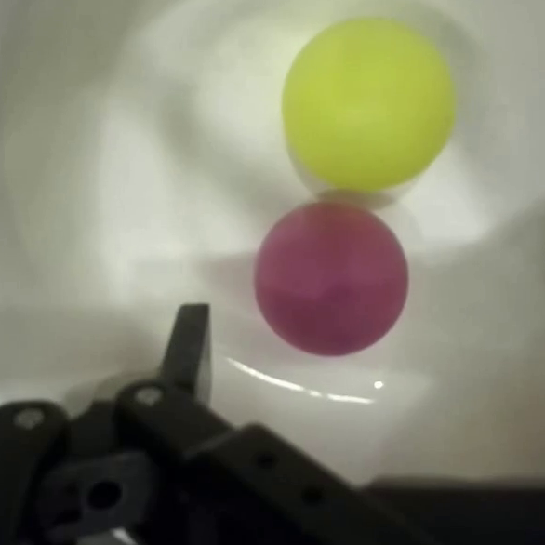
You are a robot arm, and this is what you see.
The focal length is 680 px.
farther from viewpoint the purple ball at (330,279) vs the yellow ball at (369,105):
the purple ball
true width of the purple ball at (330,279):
4.0 cm
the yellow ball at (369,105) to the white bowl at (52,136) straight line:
6.8 cm
